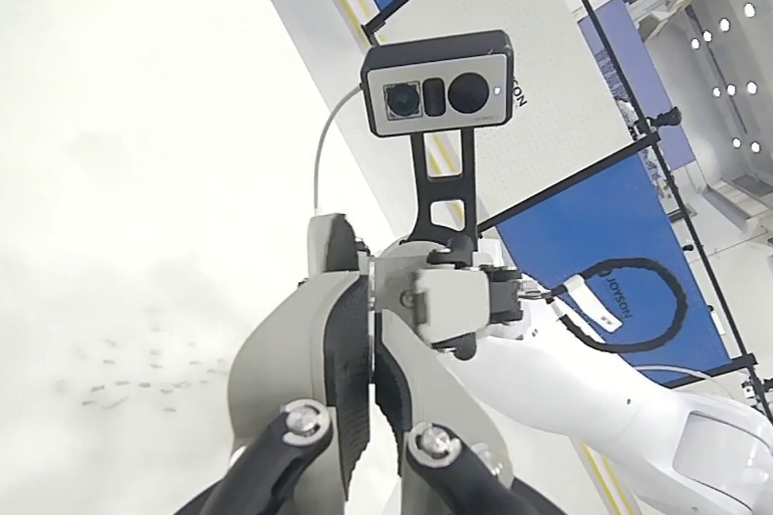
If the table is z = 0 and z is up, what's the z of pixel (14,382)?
0.00 m.
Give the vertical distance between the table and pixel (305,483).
0.23 m.
